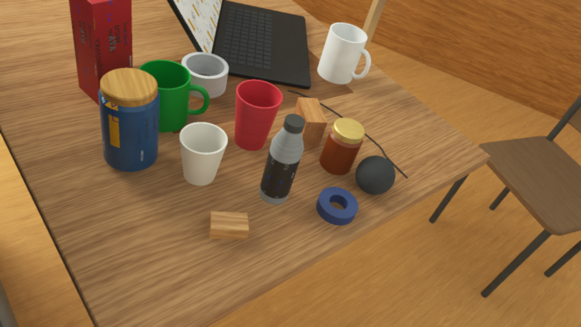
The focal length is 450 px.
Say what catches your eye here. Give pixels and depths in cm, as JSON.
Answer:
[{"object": "cup", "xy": [253, 117], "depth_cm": 74.7}, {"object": "bottle", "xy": [283, 161], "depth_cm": 66.7}, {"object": "laptop", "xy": [249, 39], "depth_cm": 106.6}]

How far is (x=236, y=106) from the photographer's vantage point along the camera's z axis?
0.76 meters

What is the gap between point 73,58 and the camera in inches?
34.89

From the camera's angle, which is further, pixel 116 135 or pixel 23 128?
pixel 23 128

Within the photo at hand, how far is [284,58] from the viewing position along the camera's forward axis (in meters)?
1.04

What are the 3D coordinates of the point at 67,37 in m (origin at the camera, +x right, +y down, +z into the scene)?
(-0.464, -0.262, 0.932)

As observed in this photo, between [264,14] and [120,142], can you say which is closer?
[120,142]

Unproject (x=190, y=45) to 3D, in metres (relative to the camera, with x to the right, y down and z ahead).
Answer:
(-0.227, -0.266, 1.014)

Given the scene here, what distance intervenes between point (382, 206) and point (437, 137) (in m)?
0.28

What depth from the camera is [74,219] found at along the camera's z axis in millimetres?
631

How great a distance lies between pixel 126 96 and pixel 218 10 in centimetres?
56.8

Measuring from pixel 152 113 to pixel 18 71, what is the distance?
35.8 cm

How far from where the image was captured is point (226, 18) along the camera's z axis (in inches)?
43.91

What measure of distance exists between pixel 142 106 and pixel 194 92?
254 mm

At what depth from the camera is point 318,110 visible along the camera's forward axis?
2.754 feet

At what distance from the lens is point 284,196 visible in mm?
731

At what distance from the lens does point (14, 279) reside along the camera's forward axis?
1428mm
